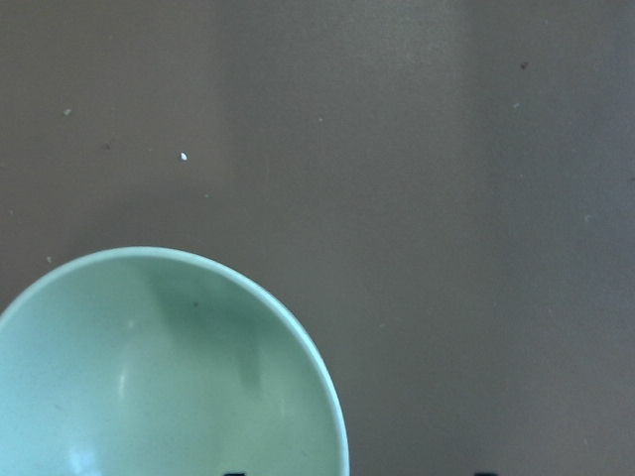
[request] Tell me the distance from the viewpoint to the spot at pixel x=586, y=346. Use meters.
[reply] Maybe 0.184 m.
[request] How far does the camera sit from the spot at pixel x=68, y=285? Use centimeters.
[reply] 16.3 cm.
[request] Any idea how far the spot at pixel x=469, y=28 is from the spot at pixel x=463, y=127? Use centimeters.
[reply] They're about 4.1 cm apart.
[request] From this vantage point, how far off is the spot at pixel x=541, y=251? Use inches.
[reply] Roughly 7.4 in from the viewpoint.
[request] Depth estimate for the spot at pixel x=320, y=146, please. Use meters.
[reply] Close to 0.199 m.
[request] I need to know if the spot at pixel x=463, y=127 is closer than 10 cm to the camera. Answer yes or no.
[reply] no
